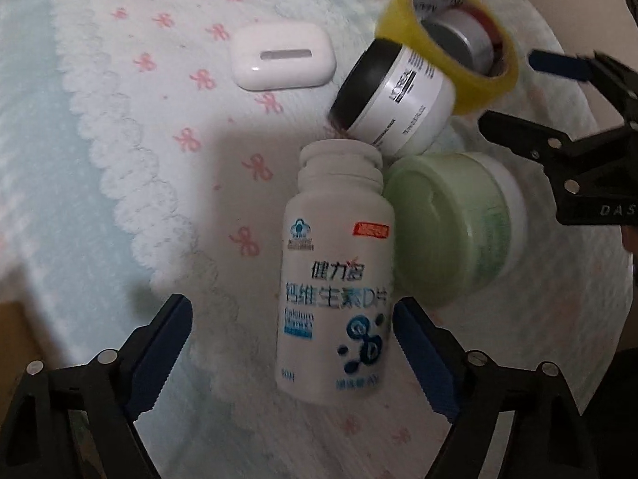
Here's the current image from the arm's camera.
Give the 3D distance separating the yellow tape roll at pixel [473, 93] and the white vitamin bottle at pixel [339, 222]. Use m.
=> 0.110 meters
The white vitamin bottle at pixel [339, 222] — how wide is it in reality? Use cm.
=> 4.1 centimeters
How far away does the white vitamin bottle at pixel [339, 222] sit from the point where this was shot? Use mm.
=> 96 millimeters
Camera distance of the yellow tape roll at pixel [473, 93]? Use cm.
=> 12.0 centimeters
